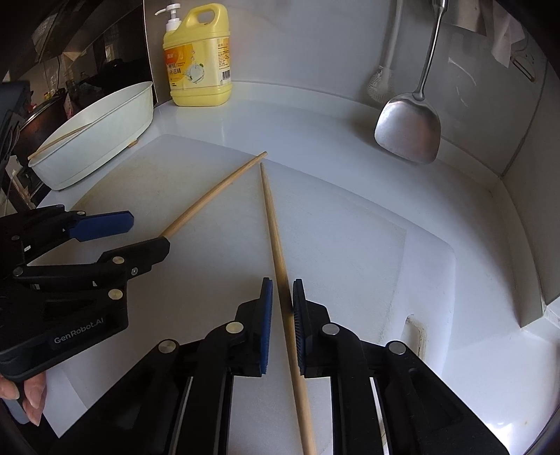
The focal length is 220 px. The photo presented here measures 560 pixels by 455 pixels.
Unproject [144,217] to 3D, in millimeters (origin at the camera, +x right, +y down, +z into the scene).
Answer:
(-120, -18, 160)

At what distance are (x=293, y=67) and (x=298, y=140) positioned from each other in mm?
181

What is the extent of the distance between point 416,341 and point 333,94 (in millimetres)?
375

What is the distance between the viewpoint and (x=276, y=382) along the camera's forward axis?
0.323ft

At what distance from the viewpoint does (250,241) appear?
15.1 cm

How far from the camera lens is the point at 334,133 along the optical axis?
28.1 centimetres

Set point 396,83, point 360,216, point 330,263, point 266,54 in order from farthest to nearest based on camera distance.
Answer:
1. point 266,54
2. point 396,83
3. point 360,216
4. point 330,263

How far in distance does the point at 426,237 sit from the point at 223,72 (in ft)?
1.314

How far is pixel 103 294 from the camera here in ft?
0.214

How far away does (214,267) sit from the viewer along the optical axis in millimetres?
137

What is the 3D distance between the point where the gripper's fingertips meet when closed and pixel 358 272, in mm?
55

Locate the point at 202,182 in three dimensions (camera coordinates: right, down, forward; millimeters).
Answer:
(-74, -53, 187)

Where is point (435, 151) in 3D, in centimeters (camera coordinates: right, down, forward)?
(20.7, -11.8, 21.8)

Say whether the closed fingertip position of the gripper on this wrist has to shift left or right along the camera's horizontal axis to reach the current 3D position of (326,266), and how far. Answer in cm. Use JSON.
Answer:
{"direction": "right", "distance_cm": 2.9}

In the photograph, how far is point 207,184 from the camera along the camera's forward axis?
0.186 m

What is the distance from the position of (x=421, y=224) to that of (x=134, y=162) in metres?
0.338

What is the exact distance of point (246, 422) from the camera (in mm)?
83

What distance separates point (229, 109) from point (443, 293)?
40.7 centimetres

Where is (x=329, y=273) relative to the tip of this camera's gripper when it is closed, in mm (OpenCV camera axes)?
(31, -14, 10)

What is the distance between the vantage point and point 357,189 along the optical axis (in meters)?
0.206

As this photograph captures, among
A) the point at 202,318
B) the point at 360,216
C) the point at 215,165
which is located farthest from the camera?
the point at 215,165

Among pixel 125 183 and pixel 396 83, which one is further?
pixel 396 83

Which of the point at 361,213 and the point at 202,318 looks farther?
the point at 361,213

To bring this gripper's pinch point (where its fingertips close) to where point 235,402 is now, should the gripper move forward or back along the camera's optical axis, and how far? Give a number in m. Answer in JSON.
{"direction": "back", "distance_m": 0.039}

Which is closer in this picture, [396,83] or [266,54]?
[396,83]

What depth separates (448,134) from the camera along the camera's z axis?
0.249 metres

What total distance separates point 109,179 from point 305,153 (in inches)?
9.71
